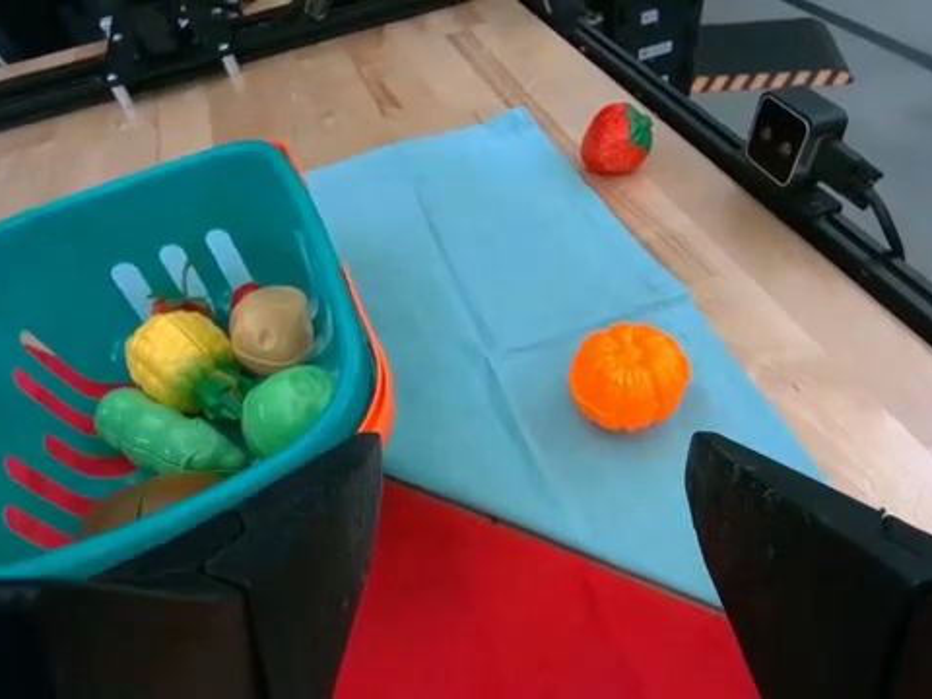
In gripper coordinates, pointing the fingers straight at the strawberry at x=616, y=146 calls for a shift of 7.6 centimeters right and 4.5 centimeters up.
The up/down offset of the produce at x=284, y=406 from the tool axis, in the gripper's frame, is 5.6 centimeters down.
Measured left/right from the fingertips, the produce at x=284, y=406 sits 9.5 centimeters left.
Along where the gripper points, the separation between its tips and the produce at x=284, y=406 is 14.9 centimeters.
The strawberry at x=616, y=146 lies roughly 34.6 centimeters from the fingertips.
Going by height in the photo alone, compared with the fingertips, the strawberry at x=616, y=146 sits higher.
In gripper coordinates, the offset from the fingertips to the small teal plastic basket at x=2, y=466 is 20.2 centimeters left, 7.1 centimeters down and 12.2 centimeters forward.
